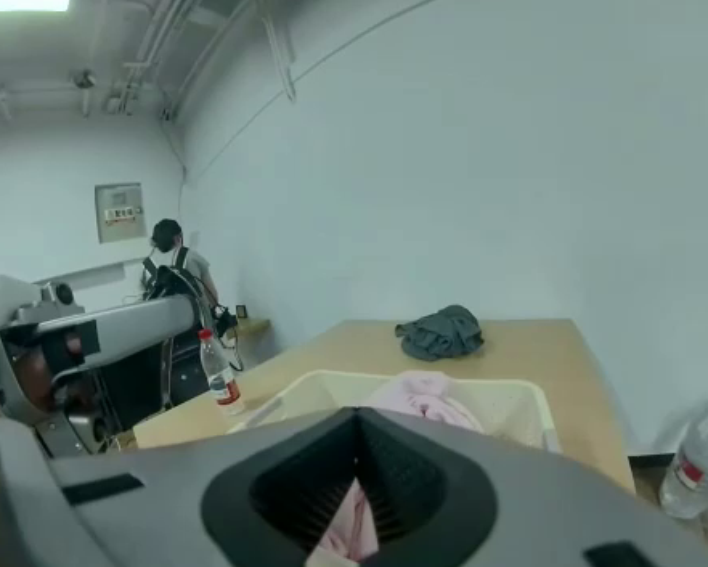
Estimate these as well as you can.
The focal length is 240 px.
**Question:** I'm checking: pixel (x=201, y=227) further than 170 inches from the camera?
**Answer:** No

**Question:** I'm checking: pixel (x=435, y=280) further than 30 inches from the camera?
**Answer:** Yes

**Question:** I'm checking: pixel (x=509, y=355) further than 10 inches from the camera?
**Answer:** Yes

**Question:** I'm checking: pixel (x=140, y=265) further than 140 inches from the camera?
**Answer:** No

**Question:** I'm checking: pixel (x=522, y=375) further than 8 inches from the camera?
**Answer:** Yes

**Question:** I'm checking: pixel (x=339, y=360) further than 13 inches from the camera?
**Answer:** Yes

